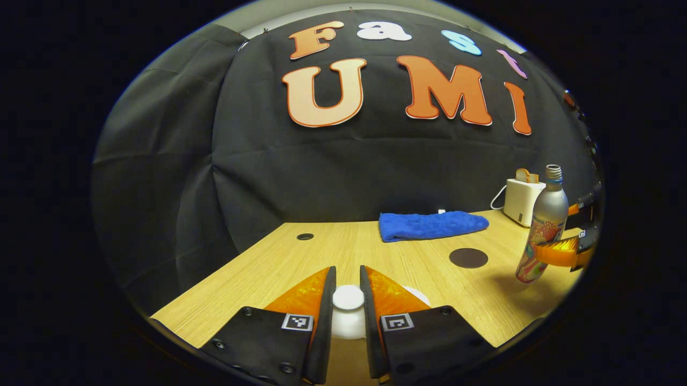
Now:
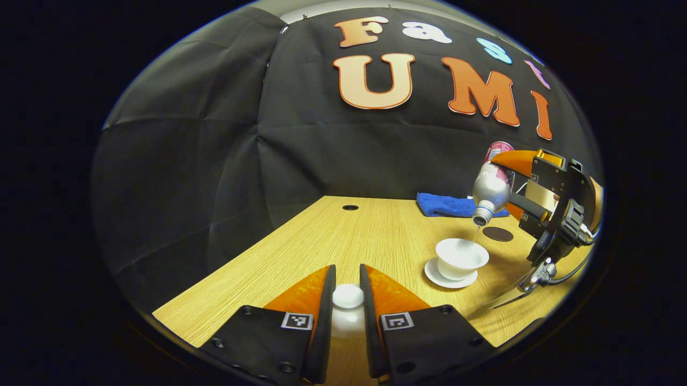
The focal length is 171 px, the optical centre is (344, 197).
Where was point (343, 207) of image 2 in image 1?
[298, 236]
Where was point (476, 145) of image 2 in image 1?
[442, 152]
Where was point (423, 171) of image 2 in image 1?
[383, 189]
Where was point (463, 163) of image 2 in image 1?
[430, 175]
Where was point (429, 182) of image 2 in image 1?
[391, 200]
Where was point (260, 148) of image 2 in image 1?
[216, 178]
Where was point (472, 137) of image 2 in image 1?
[436, 144]
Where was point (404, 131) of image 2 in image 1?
[358, 147]
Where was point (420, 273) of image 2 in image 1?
hidden
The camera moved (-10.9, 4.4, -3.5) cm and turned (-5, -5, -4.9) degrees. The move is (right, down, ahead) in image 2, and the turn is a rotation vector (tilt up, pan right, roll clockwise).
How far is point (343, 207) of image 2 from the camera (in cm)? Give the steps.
Match in image 1: (298, 236)
Lens distortion: too large to triangulate
Depth by eye ≈ 58.3 cm
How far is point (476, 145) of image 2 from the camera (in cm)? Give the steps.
Match in image 1: (442, 152)
Lens distortion: too large to triangulate
Depth by eye ≈ 48.4 cm
